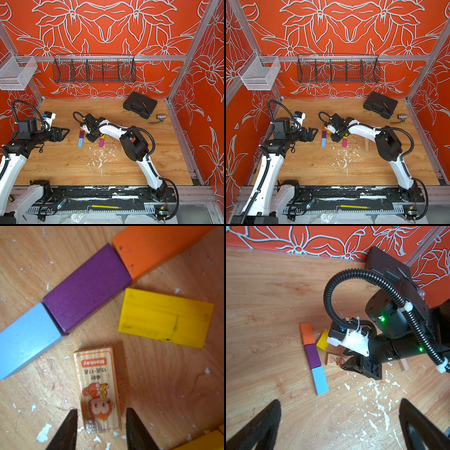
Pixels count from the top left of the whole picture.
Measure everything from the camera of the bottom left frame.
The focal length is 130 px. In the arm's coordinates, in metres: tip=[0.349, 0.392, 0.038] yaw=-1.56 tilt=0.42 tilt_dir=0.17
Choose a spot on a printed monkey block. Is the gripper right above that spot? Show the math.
Printed monkey block: pixel (97, 389)
Spot straight below the gripper: (103, 413)
Offset right in the image ≈ -0.006 m
Offset up in the image ≈ 0.017 m
Image right, in the arm's axes = (cos(yaw), sin(yaw)) = (cos(-1.56), sin(-1.56)) = (0.011, -1.000)
Image up, in the arm's axes = (-sin(yaw), cos(yaw)) = (1.000, 0.011)
Move = offset right × image right + offset up × image up = -0.006 × (0.011, -1.000) + 0.017 × (1.000, 0.011) = (0.017, 0.006) m
Target = tip + move = (0.349, 0.392) + (0.017, 0.006) = (0.366, 0.398) m
Distance to move = √(0.017² + 0.006²) = 0.018 m
Lined up (within 0.02 m)? 0.018 < 0.02, so yes
